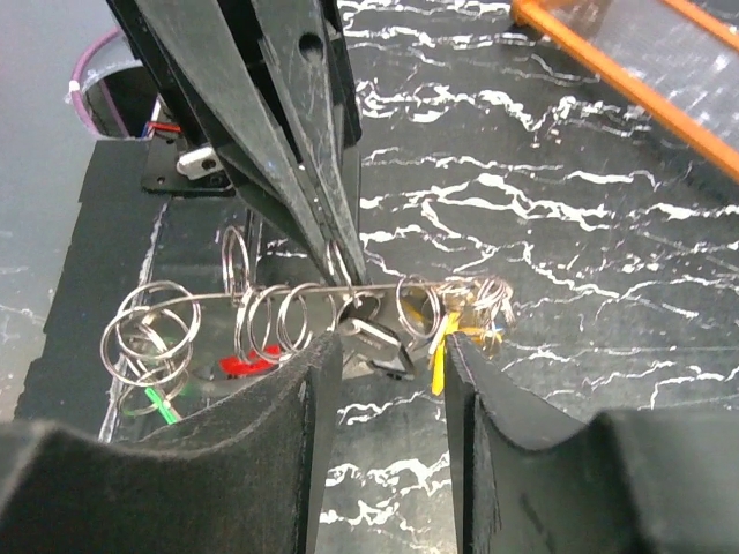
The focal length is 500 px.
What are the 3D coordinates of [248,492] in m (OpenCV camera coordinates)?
(-0.016, 0.028, 0.067)

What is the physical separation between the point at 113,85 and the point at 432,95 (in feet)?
0.927

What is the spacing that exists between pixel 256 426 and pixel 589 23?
59.2 cm

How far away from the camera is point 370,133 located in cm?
43.9

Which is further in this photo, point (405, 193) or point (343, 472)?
point (405, 193)

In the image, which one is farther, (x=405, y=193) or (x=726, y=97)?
(x=726, y=97)

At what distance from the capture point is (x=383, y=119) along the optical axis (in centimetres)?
44.8

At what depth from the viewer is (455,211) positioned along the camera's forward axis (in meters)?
0.396

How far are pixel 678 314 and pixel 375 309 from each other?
29.1 centimetres

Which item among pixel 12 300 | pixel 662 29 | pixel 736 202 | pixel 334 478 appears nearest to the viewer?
pixel 334 478

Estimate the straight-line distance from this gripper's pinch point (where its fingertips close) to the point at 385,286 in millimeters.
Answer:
29

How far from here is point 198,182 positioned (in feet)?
1.306

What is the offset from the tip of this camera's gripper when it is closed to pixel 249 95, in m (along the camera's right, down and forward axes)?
(-0.043, -0.076, 0.011)

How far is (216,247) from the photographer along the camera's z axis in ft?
1.228

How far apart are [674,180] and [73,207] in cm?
49.2

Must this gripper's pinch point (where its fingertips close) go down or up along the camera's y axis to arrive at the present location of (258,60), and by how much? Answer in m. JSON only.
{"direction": "up", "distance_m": 0.090}

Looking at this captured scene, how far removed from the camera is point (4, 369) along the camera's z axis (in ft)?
1.057

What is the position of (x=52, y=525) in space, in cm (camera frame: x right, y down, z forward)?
(-2.2, 1.8, 3.7)

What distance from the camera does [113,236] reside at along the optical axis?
375 mm

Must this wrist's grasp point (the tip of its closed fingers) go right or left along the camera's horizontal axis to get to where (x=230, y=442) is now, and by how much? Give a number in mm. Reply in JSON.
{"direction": "left", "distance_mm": 25}

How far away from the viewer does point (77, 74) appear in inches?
18.01

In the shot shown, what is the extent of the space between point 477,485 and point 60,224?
389 millimetres

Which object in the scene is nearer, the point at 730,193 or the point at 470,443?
the point at 470,443

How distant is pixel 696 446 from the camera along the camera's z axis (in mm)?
30

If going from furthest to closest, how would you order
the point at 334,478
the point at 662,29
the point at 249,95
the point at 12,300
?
the point at 662,29, the point at 12,300, the point at 334,478, the point at 249,95

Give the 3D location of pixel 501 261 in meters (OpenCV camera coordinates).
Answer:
(0.101, -0.012, 0.373)

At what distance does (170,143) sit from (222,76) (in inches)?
11.31
